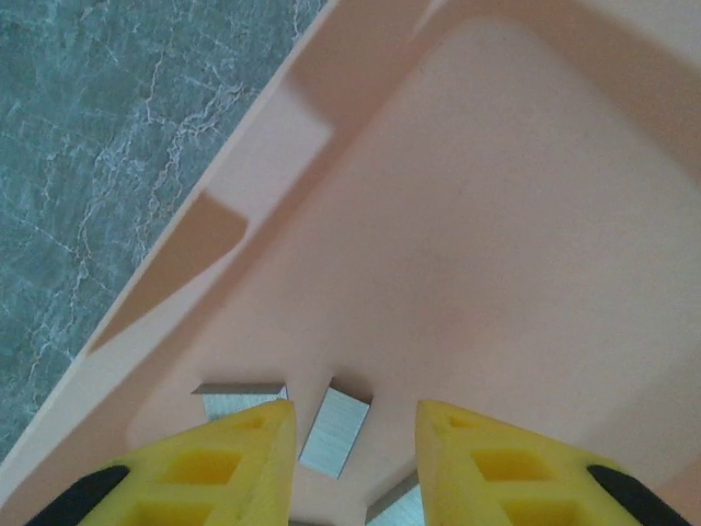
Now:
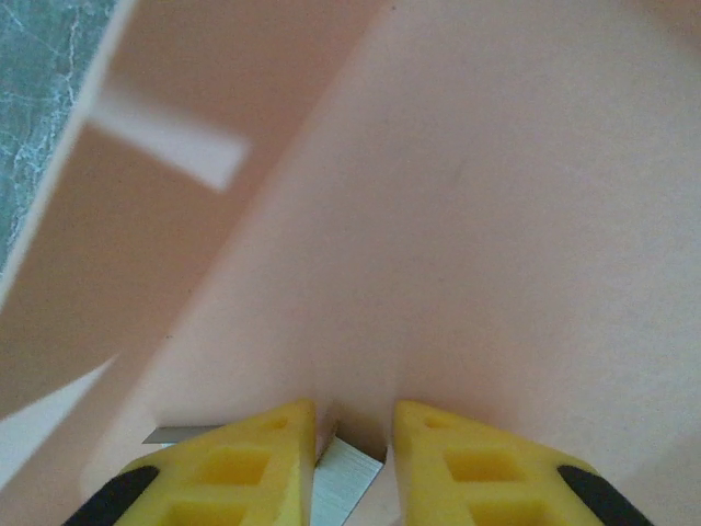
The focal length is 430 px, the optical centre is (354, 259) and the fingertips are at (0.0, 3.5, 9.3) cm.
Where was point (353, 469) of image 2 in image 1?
[350, 413]
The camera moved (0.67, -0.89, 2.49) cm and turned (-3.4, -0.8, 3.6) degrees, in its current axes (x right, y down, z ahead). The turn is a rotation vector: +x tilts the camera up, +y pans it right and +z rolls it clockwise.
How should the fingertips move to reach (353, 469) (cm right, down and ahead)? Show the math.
In image 1: (350, 413)
Lens distortion: small
Without the rotation = (350, 413) rotated by (3.4, 0.8, -3.6) degrees = (365, 385)
Disparity in y = 385 − 469 = -84 px
Pixels from centre = 385 − 259 = 126 px
Depth = (focal length × move down − pixels from centre × move ahead) / disparity = (430 × (-0.89) − 126 × 2.49) / (-84) = (-382.7 − 313.74) / (-84) = -696.44 / (-84) = 8.3 cm
Right of the camera = (x − centre x) × depth / focal length = (353 − 354) × 8.3 / 430 = 0.0 cm
Down from the camera = (y − centre y) × depth / focal length = (469 − 259) × 8.3 / 430 = 4.1 cm
Offset = (right, down, depth) − fingertips = (0.0, 4.1, 8.3) − (0.0, 3.5, 9.3) = (0.0, 0.6, -1.0) cm
Between the fingers? yes
